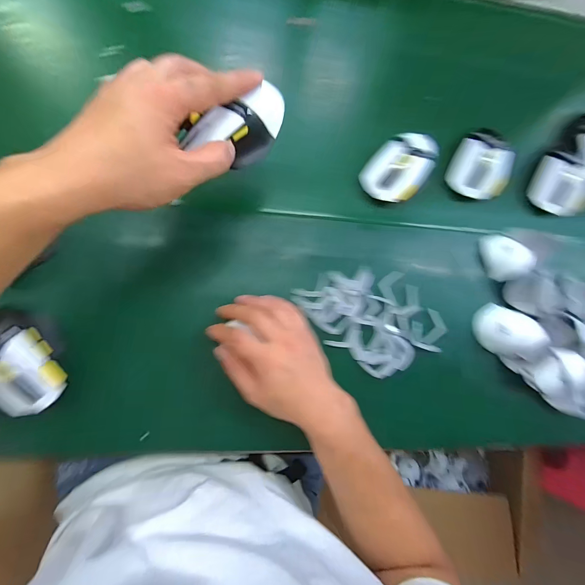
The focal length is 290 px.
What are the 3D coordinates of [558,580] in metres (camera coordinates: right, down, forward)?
(0.997, 1.079, 1.099)

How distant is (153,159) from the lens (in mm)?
209

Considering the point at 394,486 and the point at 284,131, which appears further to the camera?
the point at 284,131

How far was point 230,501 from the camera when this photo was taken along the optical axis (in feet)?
1.132

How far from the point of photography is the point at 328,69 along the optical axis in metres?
0.694

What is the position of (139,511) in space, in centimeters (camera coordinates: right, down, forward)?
(-16.5, 23.5, 31.5)

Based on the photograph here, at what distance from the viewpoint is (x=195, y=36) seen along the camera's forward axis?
0.549m

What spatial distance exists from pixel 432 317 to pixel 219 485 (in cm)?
35.1

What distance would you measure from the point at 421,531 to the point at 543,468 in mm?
739

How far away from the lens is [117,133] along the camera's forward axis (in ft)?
0.650

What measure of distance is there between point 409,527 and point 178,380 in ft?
1.152

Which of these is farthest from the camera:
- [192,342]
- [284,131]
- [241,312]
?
[284,131]

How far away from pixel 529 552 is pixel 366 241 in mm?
1585

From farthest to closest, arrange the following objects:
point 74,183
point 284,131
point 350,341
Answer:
point 284,131
point 350,341
point 74,183

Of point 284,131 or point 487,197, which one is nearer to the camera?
point 487,197

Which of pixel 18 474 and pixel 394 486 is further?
pixel 18 474

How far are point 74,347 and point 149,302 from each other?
104mm

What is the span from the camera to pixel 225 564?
0.280 m

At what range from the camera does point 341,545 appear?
1.028ft

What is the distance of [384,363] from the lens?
15.22 inches

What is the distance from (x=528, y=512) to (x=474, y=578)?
45.8cm

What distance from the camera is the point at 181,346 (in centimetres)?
45.0

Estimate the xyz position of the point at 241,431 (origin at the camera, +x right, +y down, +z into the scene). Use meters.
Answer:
(-0.077, 0.213, 0.450)
